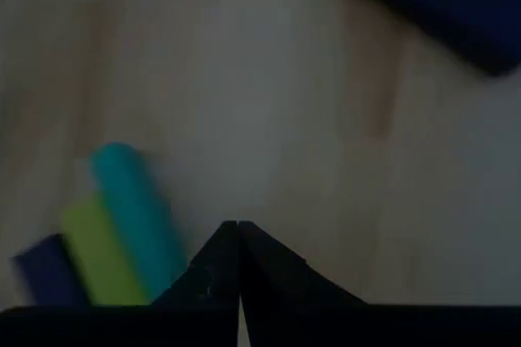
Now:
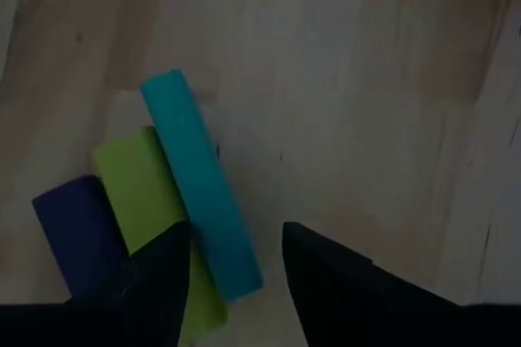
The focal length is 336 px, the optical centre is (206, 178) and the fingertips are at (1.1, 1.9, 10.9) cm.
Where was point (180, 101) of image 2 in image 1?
[123, 173]
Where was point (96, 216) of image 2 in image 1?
[67, 269]
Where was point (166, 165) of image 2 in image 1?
[114, 226]
